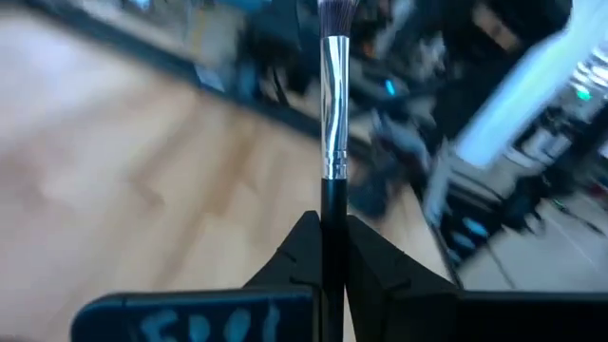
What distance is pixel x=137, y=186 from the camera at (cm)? Roughly 29.5 centimeters from the viewpoint.
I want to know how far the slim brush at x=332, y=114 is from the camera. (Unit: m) Looks like 0.091 meters.
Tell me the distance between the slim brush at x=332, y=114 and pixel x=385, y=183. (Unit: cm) About 33.5 centimeters apart.
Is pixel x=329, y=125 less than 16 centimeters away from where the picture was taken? Yep
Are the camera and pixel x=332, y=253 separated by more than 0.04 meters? Yep
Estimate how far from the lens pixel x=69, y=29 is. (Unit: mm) It's 480 millimeters away.
